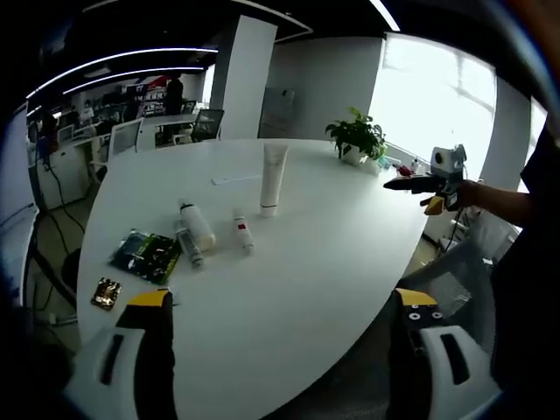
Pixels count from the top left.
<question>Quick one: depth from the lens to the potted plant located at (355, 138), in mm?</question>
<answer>1005</answer>
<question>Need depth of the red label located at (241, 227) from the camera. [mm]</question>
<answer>383</answer>
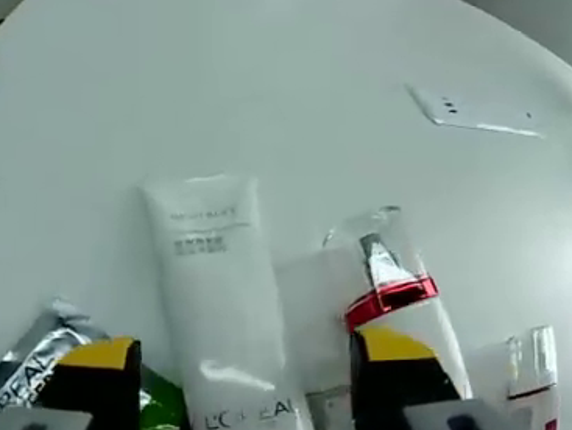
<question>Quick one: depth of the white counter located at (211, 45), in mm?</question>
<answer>260</answer>
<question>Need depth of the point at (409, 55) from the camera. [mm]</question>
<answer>347</answer>
